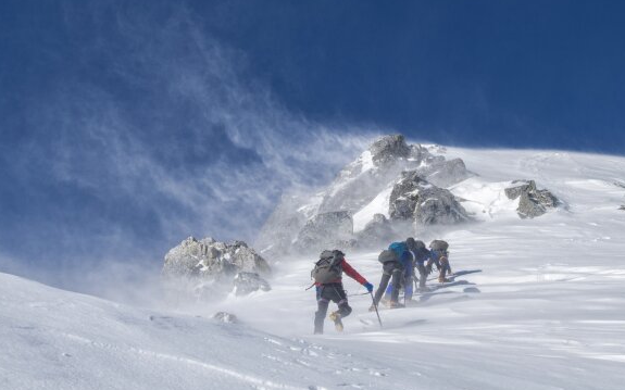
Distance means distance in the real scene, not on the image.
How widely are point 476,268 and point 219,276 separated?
11.8 m

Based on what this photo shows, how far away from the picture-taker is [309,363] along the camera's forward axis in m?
5.65

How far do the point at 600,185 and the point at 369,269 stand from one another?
70.3 feet

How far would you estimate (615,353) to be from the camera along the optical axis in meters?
7.74

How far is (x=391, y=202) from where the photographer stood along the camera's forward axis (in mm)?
35207

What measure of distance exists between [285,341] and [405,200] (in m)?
28.5

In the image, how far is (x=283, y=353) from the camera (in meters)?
5.91

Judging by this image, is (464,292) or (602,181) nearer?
(464,292)

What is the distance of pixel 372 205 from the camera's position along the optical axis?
125ft

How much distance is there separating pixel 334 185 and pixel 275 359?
45220 mm

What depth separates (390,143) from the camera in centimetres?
4665

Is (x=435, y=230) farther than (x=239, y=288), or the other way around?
(x=435, y=230)

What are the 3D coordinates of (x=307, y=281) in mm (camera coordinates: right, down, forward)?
(-195, 3122, 23912)

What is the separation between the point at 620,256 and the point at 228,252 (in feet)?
53.6

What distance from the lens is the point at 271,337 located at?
22.1 ft

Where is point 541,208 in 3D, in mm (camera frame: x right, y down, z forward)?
(11346, 646, 32939)

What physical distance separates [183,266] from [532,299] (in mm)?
19658

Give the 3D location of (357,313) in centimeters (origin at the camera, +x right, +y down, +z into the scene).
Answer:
(103, 273, 1533)

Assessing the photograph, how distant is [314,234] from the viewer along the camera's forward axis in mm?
33431

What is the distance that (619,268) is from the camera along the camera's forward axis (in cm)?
1777

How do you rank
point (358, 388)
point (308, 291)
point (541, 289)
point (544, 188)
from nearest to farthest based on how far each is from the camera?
point (358, 388), point (541, 289), point (308, 291), point (544, 188)

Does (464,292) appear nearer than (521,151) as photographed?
Yes

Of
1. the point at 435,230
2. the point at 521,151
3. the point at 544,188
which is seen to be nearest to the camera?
the point at 435,230
